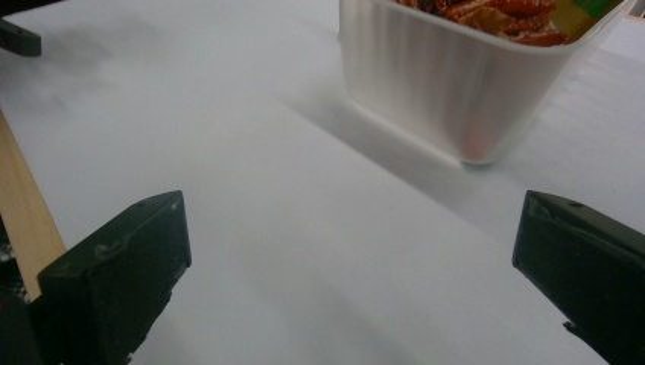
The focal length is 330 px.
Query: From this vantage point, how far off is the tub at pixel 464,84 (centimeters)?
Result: The depth is 17.3 centimeters.
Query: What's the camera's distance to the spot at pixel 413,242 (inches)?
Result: It's roughly 7.6 inches from the lens.
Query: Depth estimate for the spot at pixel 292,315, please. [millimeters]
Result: The spot at pixel 292,315 sits about 172 millimeters away.
